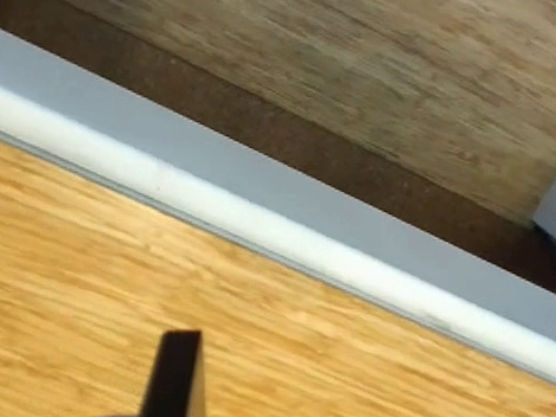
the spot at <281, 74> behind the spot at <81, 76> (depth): 25.3 inches
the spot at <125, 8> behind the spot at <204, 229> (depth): 26.4 inches
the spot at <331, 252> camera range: 16.1 inches
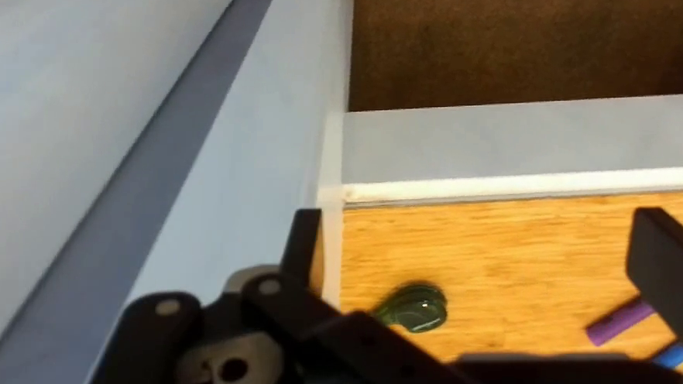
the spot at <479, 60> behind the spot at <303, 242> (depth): 39.5 inches
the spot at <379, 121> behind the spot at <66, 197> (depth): 11.3 inches
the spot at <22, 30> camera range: 12.8 inches
